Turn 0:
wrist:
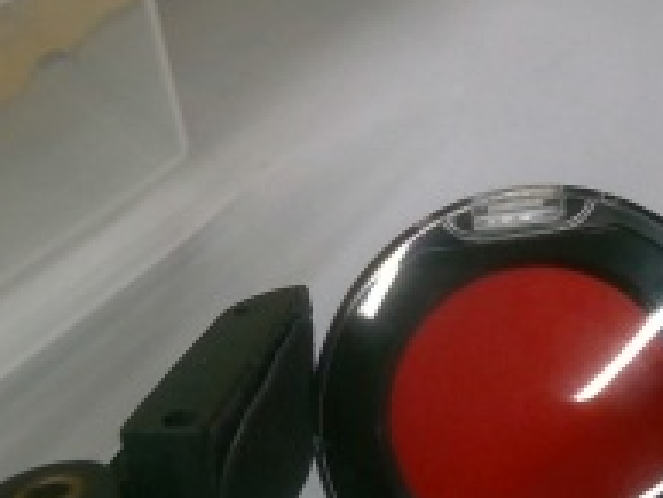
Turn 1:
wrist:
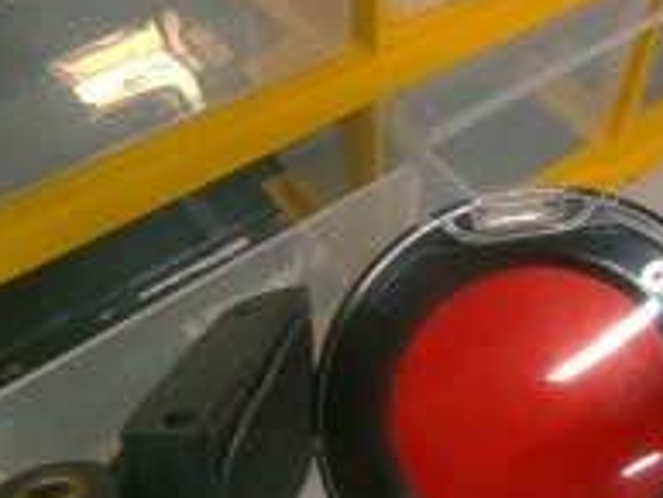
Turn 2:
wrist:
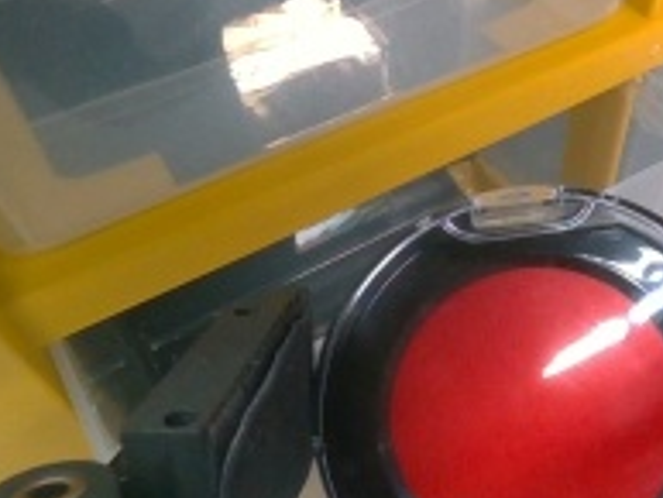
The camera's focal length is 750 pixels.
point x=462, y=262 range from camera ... 0.087m
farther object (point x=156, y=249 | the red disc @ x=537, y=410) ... point x=156, y=249
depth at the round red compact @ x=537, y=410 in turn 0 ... 0.081m
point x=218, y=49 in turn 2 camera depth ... 0.109m
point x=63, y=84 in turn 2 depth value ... 0.103m
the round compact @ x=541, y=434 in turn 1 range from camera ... 0.084m
